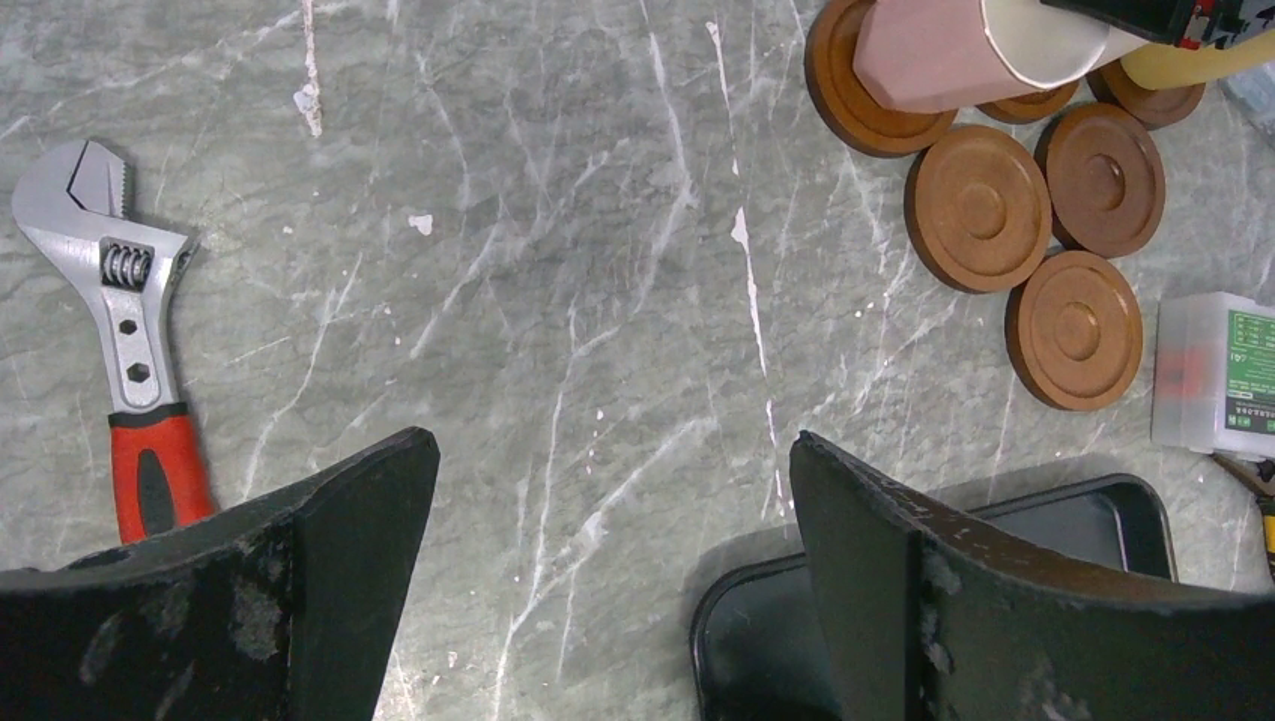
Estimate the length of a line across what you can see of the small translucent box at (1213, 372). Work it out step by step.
Real span: about 10.6 cm
Edge pixels: (1213, 293), (1213, 451)
Span in the image = 451 - 293 = 158 px
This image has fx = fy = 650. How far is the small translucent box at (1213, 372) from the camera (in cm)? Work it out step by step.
Distance from the camera = focal length * real span / span in the image = 650 * 10.6 / 158 = 43.6 cm
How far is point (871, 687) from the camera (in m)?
0.10
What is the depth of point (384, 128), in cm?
33.2
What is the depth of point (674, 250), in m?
0.37
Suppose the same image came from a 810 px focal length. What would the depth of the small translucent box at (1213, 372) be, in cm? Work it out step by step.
Distance from the camera = focal length * real span / span in the image = 810 * 10.6 / 158 = 54.3 cm
